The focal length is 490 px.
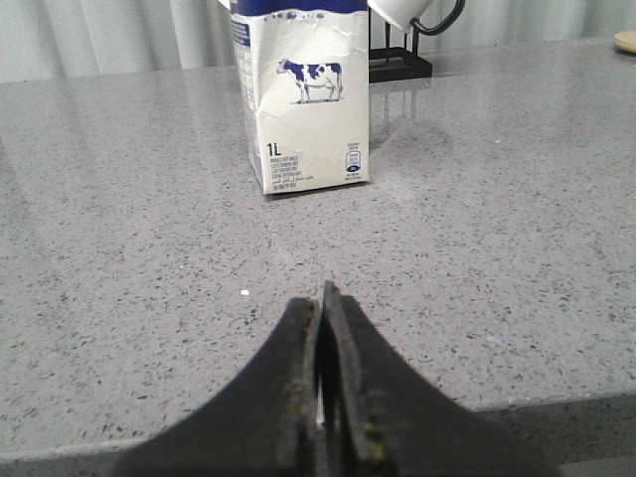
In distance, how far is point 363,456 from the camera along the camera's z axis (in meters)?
0.06

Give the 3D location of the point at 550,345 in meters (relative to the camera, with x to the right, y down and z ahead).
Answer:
(0.091, 0.051, 0.194)

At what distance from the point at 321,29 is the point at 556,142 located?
0.21 m

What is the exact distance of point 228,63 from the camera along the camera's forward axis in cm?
73.7

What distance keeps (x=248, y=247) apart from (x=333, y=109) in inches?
3.98

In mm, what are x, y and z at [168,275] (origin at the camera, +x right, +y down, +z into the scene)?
(-78, 31, 253)

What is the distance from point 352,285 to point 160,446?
0.18m

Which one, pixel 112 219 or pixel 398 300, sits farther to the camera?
pixel 112 219

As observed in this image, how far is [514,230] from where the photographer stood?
0.888 feet

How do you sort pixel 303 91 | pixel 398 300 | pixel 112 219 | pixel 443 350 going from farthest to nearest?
pixel 112 219, pixel 303 91, pixel 398 300, pixel 443 350

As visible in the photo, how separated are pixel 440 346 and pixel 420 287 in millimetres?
38

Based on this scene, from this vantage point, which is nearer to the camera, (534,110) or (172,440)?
(172,440)

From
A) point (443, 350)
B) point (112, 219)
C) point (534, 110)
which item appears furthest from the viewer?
point (534, 110)

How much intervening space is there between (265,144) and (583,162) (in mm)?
222

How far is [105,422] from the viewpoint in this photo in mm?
175

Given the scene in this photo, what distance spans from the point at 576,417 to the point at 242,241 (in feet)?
0.59

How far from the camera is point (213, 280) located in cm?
24.7

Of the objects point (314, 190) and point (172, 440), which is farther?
point (314, 190)

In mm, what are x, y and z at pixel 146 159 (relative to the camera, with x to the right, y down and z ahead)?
(-143, -47, 406)

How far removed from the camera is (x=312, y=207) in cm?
31.1

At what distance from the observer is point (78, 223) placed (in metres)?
0.31

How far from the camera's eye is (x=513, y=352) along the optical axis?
0.630 feet

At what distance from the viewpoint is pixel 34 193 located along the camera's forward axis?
0.36 m
